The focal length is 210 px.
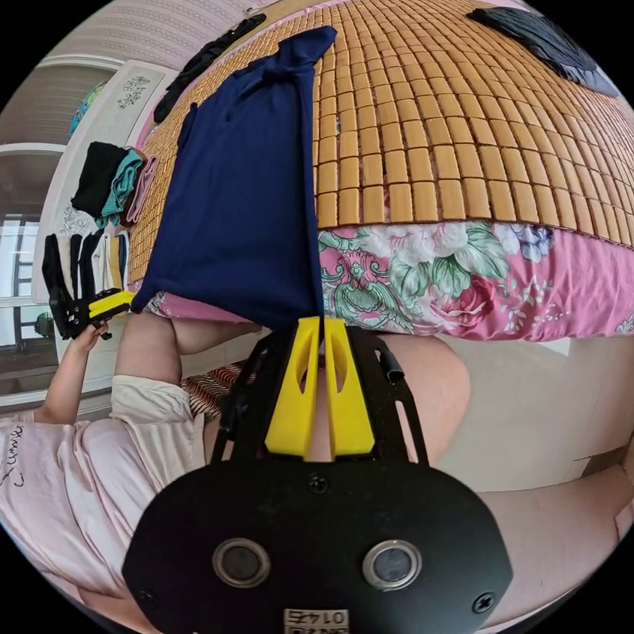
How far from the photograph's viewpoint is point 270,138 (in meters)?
0.232

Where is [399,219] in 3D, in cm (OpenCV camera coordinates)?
(7.5, -8.9, 17.0)

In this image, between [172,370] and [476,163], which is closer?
[476,163]

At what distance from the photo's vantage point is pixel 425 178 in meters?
0.154

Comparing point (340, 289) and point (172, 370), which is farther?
point (172, 370)

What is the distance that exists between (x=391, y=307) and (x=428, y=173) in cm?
13.5

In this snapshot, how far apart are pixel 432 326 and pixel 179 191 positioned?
523 mm

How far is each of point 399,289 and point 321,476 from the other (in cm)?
17.0

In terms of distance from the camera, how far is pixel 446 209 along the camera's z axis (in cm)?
14.9

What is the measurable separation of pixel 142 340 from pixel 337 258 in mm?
592

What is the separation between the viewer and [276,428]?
0.063 m

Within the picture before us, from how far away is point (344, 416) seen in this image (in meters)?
0.066

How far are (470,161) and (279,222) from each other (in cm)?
21.7

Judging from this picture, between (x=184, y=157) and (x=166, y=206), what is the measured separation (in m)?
0.123

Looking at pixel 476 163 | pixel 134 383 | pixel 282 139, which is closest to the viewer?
pixel 476 163

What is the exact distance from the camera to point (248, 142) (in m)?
0.252

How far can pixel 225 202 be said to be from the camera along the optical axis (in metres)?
0.277

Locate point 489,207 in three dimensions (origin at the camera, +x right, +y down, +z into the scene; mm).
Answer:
(151, -96, 131)

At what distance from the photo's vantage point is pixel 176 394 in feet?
1.294

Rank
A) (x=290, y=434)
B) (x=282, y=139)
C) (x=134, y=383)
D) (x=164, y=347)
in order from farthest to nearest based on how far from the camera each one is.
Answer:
(x=164, y=347) > (x=134, y=383) > (x=282, y=139) > (x=290, y=434)

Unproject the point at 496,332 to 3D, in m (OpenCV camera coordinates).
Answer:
(0.177, 0.015, 0.161)

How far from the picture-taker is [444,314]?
17.4cm

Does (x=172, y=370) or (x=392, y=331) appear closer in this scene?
(x=392, y=331)
